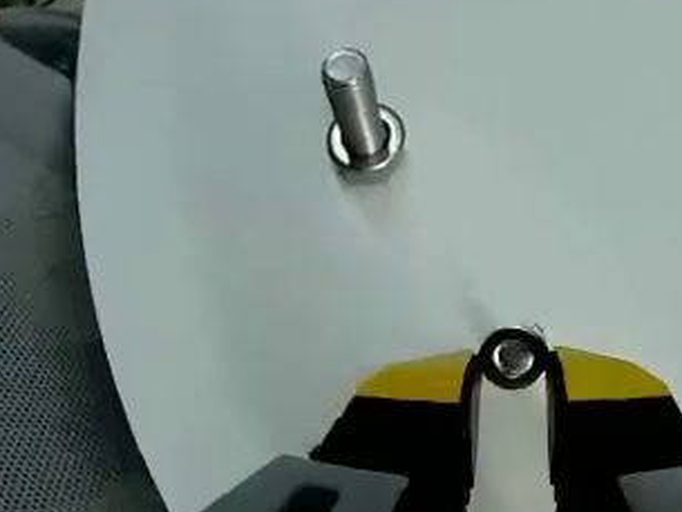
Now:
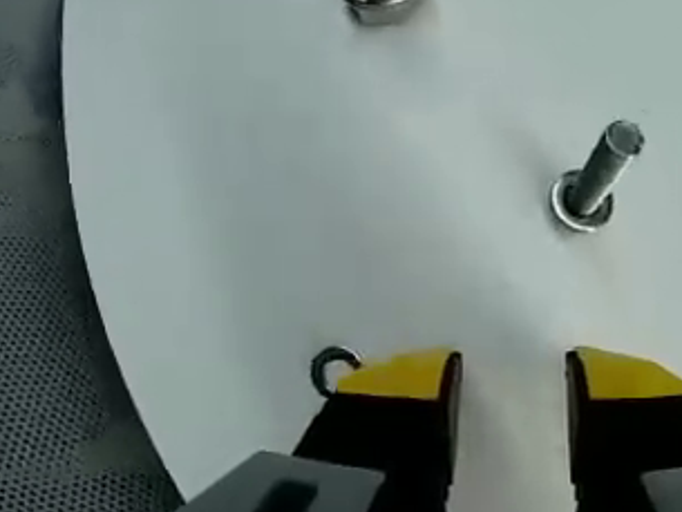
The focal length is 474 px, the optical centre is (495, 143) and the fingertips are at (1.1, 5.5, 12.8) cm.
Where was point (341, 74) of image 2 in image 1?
[329, 224]
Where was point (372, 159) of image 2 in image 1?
[356, 300]
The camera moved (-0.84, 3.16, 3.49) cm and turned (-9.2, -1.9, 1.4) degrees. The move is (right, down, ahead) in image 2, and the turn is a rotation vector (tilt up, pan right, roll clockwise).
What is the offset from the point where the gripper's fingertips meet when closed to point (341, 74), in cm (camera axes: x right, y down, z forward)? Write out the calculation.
In image 1: (329, 224)
Lens distortion: too large to triangulate
Depth ≈ 17.2 cm
Right of the camera ≈ -5.9 cm
Down from the camera ≈ -2.6 cm
Offset = (right, down, depth) - fingertips = (-5.9, -2.6, 17.2) - (1.1, 5.5, 12.8) = (-7.0, -8.1, 4.4) cm
Would closing now pinch that exact spot? no
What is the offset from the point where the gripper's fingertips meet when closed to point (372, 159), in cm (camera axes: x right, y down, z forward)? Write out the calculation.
In image 1: (356, 300)
Lens distortion: too large to triangulate
Depth ≈ 15.9 cm
Right of the camera = (x - centre x) × depth / focal length = (372 - 495) × 15.9 / 474 = -4.1 cm
Down from the camera = (y - centre y) × depth / focal length = (159 - 143) × 15.9 / 474 = 0.5 cm
Offset = (right, down, depth) - fingertips = (-4.1, 0.5, 15.9) - (1.1, 5.5, 12.8) = (-5.2, -5.0, 3.1) cm
Would closing now pinch that exact spot? no
